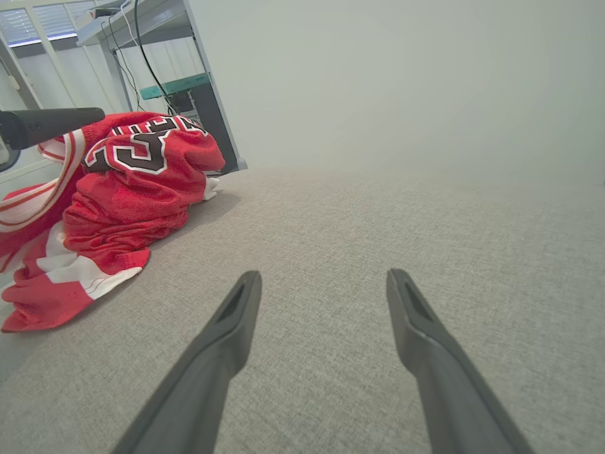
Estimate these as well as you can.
From where the picture was taken, the spot at x=261, y=261 is about 23 centimetres away.
The spot at x=441, y=221 appears at a camera distance of 23 centimetres.
The spot at x=581, y=296 has a depth from the camera of 14 centimetres.
The Euclidean distance from the spot at x=395, y=430 to the spot at x=581, y=296 measures 11 centimetres.
The image puts the spot at x=295, y=302 at a depth of 18 centimetres.
Seen from the camera, the spot at x=395, y=430 lies at a depth of 11 centimetres.
